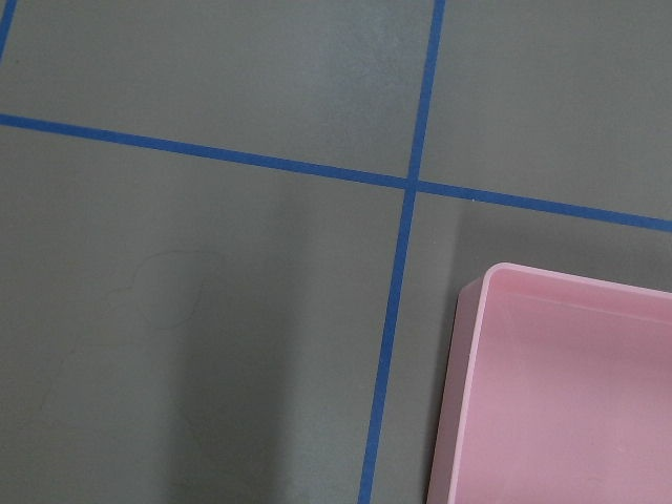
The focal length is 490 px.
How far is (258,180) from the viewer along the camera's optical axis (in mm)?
438

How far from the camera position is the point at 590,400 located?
41.1cm

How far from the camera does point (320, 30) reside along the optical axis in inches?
17.86

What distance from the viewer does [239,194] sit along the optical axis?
0.44 meters

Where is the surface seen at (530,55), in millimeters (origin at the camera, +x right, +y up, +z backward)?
(179, 181, -450)

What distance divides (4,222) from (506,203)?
450 mm

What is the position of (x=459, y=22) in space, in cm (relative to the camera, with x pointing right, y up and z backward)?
(11.4, 21.3, -45.4)

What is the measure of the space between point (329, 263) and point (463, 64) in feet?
0.73

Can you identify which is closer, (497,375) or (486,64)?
(497,375)

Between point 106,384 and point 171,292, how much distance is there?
9.6cm

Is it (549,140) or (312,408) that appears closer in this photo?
(312,408)

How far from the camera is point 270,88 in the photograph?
1.468ft

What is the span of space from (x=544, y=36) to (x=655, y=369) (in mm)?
314

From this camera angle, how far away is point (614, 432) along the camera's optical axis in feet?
1.34

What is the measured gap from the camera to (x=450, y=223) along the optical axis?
0.43m

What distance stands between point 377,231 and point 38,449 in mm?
346

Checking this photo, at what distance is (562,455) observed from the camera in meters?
0.41

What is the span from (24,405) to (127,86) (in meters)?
0.30

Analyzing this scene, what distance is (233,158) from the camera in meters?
0.44

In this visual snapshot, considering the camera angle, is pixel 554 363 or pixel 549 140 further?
pixel 549 140

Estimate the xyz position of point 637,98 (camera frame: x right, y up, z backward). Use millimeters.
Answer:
(276, 140, -445)
